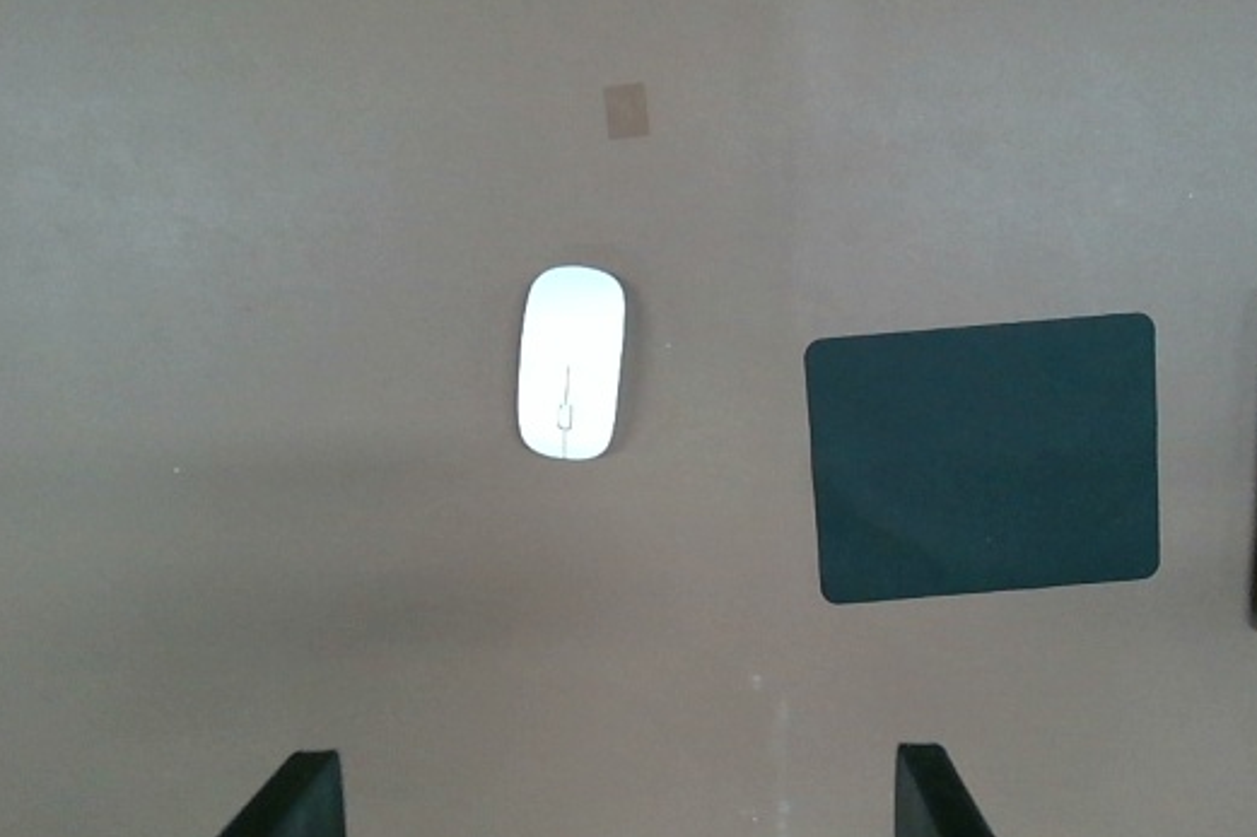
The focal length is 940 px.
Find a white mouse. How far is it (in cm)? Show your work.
Location: (575, 305)
Endpoints: (562, 456), (578, 266)
Apparent span = √((578 - 562)² + (456 - 266)²) = 191 px
Real span ≈ 11.1 cm
Distance from the camera = focal length × real span / apparent span = 940 × 11.1 / 191 = 54.6 cm
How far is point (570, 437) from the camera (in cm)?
55.0
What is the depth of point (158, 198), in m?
0.538
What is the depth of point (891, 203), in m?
0.534
